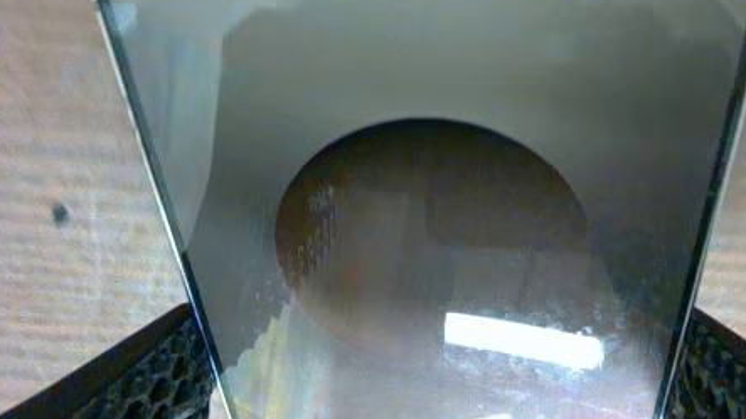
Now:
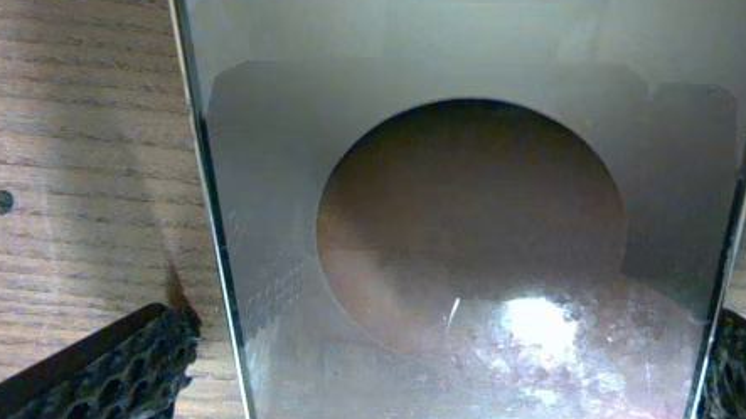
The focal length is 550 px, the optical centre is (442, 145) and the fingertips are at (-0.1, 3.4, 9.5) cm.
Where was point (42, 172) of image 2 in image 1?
[92, 187]
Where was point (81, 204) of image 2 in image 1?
[124, 214]
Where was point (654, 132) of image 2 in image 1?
[617, 150]
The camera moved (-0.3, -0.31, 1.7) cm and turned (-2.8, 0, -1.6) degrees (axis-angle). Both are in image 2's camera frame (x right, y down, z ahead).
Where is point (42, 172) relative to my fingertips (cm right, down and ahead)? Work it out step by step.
In image 1: (92, 187)
Lens distortion: small
With the camera's turn undone = (92, 187) rotated by (2.8, 0, 1.6) degrees = (92, 150)
Parallax in x = 92 - 42 = 50 px
Pixels from centre = 92 - 442 = -350 px
Depth = (focal length · move right - pixels from centre · move ahead) / parallax = (550 · (-0.3) - (-350) · 1.7) / 50 = (-165 - (-595)) / 50 = 430 / 50 = 8.6 cm
Right of the camera = (x - centre x) · depth / focal length = (42 - 442) · 8.6 / 550 = -6.3 cm
Down from the camera = (y - centre y) · depth / focal length = (172 - 145) · 8.6 / 550 = 0.4 cm
Offset = (right, down, depth) - fingertips = (-6.3, 0.4, 8.6) - (-0.1, 3.4, 9.5) = (-6.2, -3.0, -0.9) cm
Is that point where the fingertips would close? no
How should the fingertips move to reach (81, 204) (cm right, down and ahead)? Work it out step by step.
In image 1: (124, 214)
Lens distortion: small
With the camera's turn undone = (124, 214) rotated by (2.8, 0, 1.6) degrees = (124, 178)
Parallax in x = 124 - 81 = 43 px
Pixels from centre = 124 - 442 = -318 px
Depth = (focal length · move right - pixels from centre · move ahead) / parallax = (550 · (-0.3) - (-318) · 1.7) / 43 = (-165 - (-540.6)) / 43 = 375.6 / 43 = 8.7 cm
Right of the camera = (x - centre x) · depth / focal length = (81 - 442) · 8.7 / 550 = -5.7 cm
Down from the camera = (y - centre y) · depth / focal length = (204 - 145) · 8.7 / 550 = 0.9 cm
Offset = (right, down, depth) - fingertips = (-5.7, 0.9, 8.7) - (-0.1, 3.4, 9.5) = (-5.6, -2.5, -0.8) cm
Is that point where the fingertips would close? no
